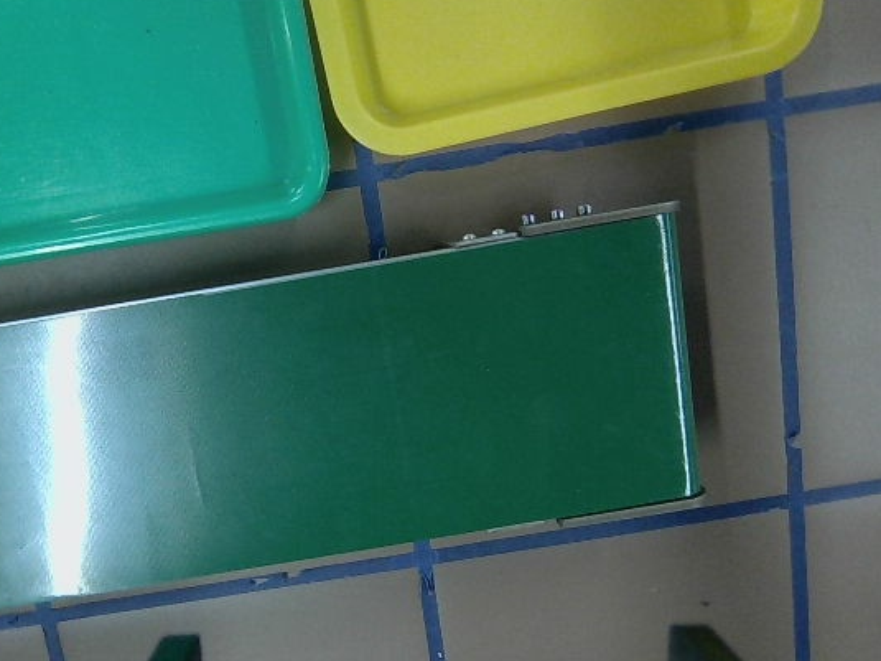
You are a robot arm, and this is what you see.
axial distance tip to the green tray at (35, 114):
28.9 centimetres
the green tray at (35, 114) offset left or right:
left by 20.3 centimetres
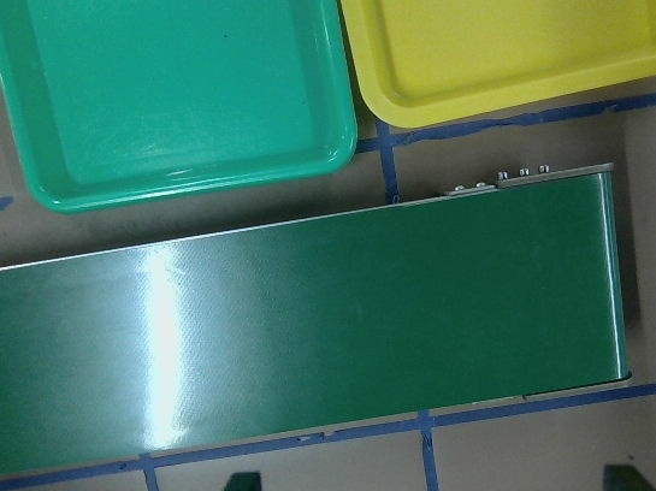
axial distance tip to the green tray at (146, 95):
28.9 centimetres
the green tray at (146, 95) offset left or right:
left by 19.8 centimetres
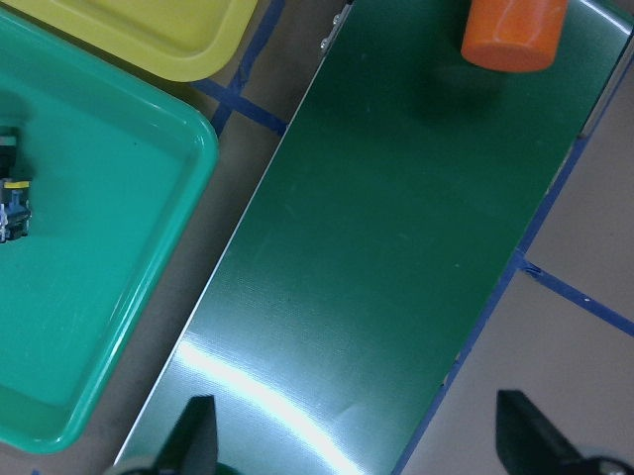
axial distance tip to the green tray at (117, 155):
16.0 centimetres
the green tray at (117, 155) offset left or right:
left by 14.8 centimetres
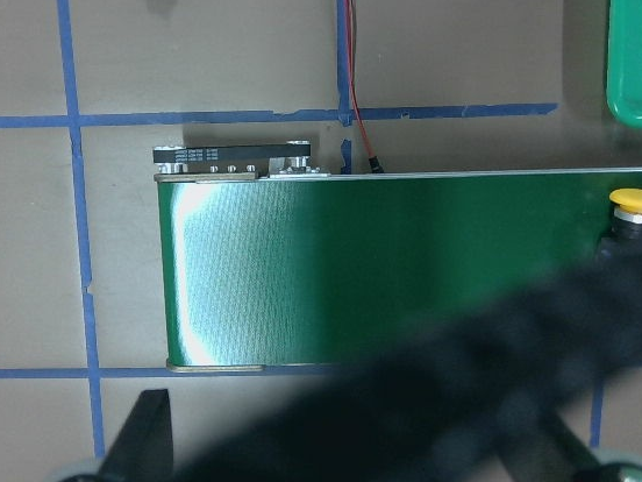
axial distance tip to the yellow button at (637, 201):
25.2 centimetres
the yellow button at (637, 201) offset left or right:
right by 24.9 centimetres
